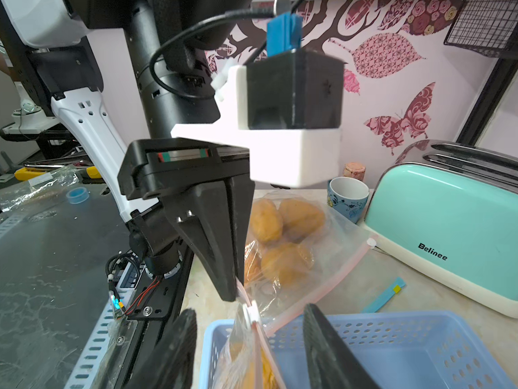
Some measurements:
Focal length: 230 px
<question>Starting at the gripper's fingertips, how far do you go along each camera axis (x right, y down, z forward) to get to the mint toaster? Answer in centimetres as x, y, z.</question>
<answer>(34.0, -1.6, 25.8)</answer>
